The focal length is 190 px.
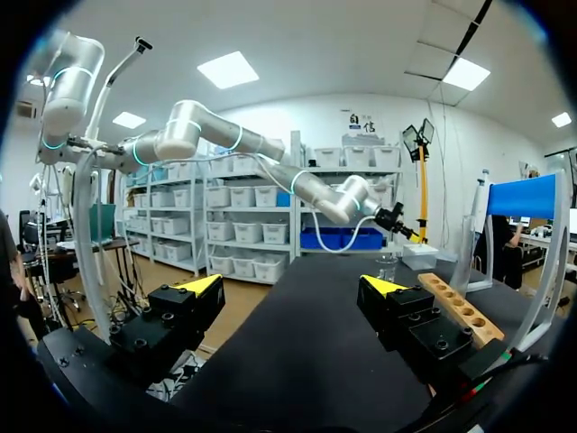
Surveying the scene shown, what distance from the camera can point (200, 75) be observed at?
5.924ft

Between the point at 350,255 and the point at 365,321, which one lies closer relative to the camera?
the point at 365,321

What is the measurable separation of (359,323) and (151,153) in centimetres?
75.0

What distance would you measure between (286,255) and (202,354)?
1.55 metres

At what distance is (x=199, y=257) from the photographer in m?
2.47

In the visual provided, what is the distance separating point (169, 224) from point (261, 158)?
2525mm

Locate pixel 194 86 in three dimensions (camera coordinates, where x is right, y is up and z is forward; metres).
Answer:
(-1.390, 1.768, 2.005)

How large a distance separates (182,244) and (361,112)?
3.37 metres

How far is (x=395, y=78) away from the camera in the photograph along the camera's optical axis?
1780 mm

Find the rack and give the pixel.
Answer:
[456,307]

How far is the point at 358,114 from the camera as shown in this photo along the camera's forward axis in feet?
7.54

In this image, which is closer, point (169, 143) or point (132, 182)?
point (169, 143)

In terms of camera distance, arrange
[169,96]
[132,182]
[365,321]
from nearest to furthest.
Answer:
[365,321] < [169,96] < [132,182]

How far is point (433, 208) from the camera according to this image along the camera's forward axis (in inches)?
80.27

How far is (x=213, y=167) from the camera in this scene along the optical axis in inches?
89.14

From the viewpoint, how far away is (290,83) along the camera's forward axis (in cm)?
218.6

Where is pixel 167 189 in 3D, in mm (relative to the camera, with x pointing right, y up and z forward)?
(-2326, 393, 2979)

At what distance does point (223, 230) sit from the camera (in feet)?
7.18

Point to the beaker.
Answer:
(387, 265)
